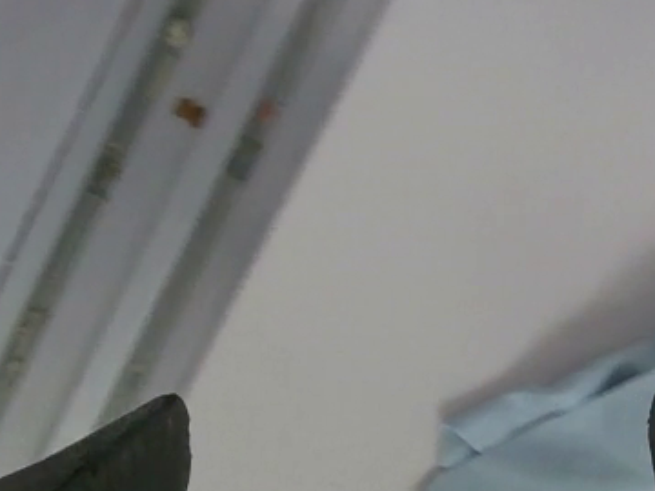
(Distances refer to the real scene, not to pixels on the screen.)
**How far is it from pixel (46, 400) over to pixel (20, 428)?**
14 mm.

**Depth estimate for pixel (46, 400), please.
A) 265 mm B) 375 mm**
A

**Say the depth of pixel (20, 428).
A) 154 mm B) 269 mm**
B

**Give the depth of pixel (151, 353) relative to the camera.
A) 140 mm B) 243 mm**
B

